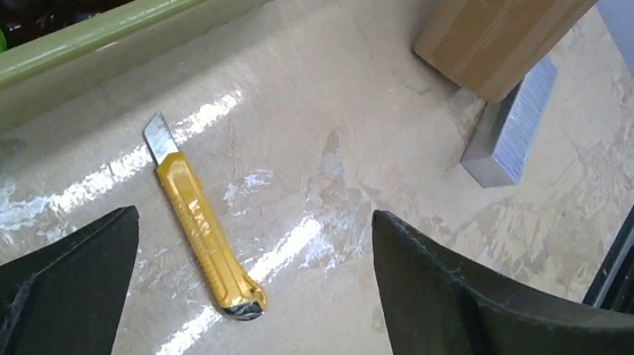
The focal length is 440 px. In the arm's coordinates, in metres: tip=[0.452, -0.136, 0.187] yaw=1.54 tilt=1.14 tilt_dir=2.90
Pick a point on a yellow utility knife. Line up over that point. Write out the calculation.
Yellow utility knife: at (241, 299)
Where the gripper would land: (154, 237)
Gap right in the picture: about 0.058 m
Gap up in the picture: about -0.040 m
Picture right, in the arm's axes = (cos(yaw), sin(yaw)) = (cos(1.54), sin(1.54)) = (0.031, 1.000)
Picture up, in the arm's axes = (-sin(yaw), cos(yaw)) = (-1.000, 0.031)
Move = gap right * picture right + gap up * picture up = 0.058 * (0.031, 1.000) + (-0.040) * (-1.000, 0.031) = (0.042, 0.057) m
Goal = tip + move = (0.452, -0.136) + (0.042, 0.057) = (0.494, -0.079) m
Length of the move = sqrt(0.042^2 + 0.057^2) = 0.071 m
Already lined up (within 0.02 m)? 0.071 >= 0.02, so no
